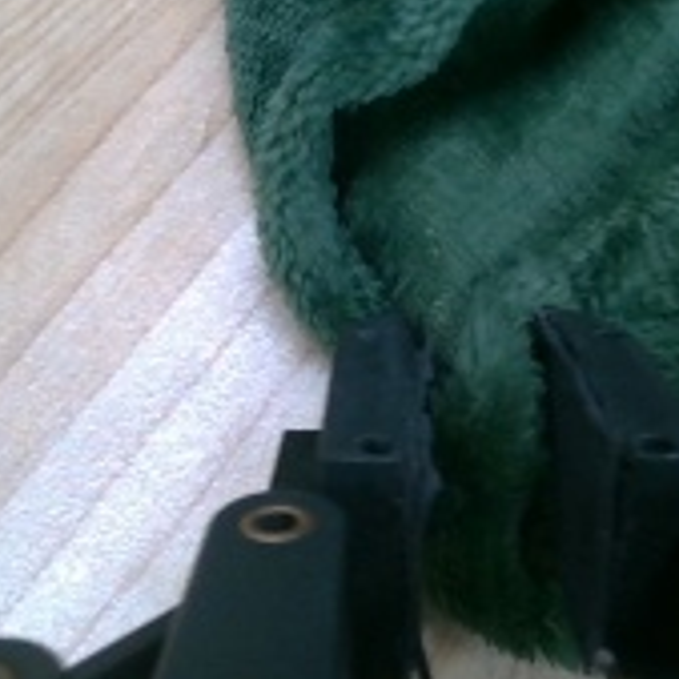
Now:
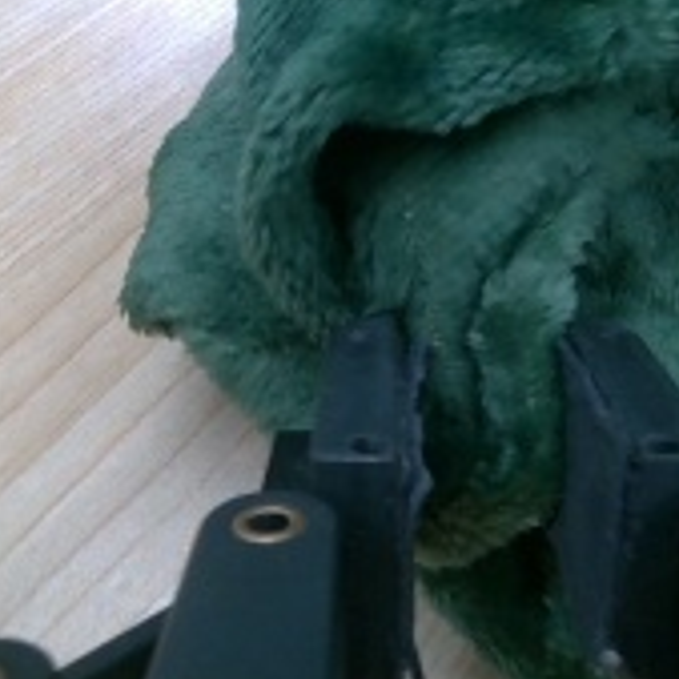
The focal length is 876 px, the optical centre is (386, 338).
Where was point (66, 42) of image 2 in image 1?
out of view
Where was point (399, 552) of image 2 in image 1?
on the gripper
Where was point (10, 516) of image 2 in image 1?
out of view
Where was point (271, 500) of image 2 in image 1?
on the gripper
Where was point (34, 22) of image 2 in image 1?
out of view
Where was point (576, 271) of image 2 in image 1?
out of view
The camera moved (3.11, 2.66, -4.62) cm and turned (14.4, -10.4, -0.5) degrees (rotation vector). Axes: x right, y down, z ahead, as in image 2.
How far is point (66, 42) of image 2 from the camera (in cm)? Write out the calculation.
Match in image 1: out of view, so can't triangulate
Depth by eye: about 19.7 cm
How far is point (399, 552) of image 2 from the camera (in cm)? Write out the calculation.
Match in image 1: it moves with the camera, so can't triangulate
Depth by eye: about 7.6 cm
